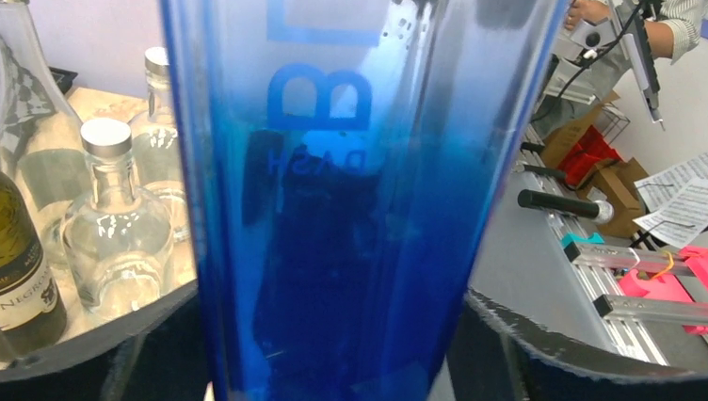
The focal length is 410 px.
Which one is farther, camera-wise: pixel (59, 216) or pixel (295, 378)?
Pixel (59, 216)
how far pixel (613, 180) from pixel (59, 216)
About 104.5 inches
Depth comparison between pixel (613, 180) and pixel (462, 160): which is farther?
Pixel (613, 180)
